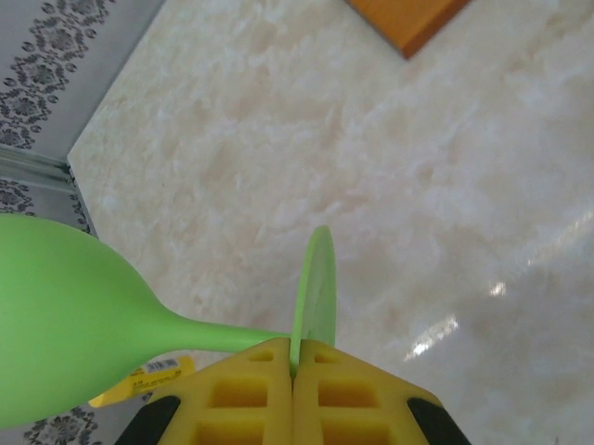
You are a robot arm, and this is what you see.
What distance is the spot at pixel (170, 126) from the camera at?
A. 0.462 m
B. 0.275 m
Answer: A
Depth-wise, the spot at pixel (355, 249) or the spot at pixel (322, 286): which comes first?
A. the spot at pixel (322, 286)
B. the spot at pixel (355, 249)
Answer: A
Find the depth of the spot at pixel (289, 131).
A. 0.361 m
B. 0.179 m
C. 0.044 m
D. 0.089 m
Answer: A
